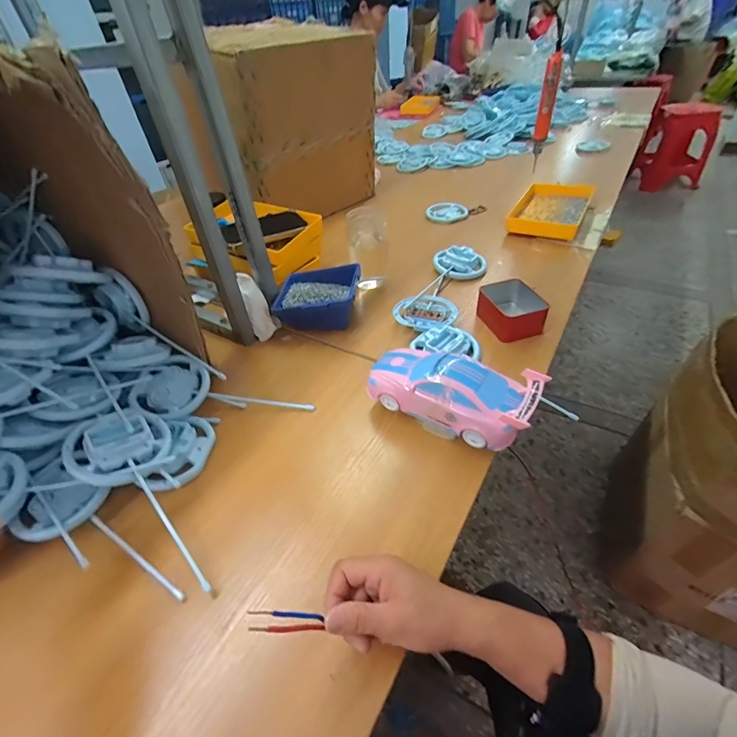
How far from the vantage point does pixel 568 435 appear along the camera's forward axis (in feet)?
4.264

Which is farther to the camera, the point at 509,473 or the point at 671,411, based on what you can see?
the point at 509,473

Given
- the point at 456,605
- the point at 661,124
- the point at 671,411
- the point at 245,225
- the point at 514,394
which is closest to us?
the point at 456,605

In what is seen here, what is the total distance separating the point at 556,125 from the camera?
1217mm

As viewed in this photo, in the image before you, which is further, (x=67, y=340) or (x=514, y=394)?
(x=67, y=340)

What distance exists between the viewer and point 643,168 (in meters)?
1.634

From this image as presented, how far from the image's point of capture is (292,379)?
0.598m

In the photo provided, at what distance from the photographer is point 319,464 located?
48.0 cm

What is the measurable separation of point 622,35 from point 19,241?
7.381ft

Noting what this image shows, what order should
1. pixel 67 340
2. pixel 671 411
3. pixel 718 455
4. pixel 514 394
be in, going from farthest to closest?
pixel 671 411 → pixel 718 455 → pixel 67 340 → pixel 514 394

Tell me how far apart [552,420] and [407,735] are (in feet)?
3.186

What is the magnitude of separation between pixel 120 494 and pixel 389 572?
1.133 feet

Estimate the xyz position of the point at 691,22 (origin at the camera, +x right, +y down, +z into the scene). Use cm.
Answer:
(109.9, -117.7, 131.2)

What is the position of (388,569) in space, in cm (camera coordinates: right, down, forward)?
(1.7, 16.5, 31.6)

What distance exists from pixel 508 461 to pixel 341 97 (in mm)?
1121

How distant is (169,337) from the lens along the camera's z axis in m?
0.575

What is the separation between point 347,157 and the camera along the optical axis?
3.055ft

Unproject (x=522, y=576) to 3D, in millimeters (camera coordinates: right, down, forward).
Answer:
(417, 565, 1045)

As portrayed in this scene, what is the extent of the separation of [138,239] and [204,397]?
0.710 ft

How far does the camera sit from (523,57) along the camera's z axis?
1368mm

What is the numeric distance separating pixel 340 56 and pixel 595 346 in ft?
4.280

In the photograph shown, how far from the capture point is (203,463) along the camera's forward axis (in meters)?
0.483

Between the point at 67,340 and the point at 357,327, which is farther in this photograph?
the point at 357,327
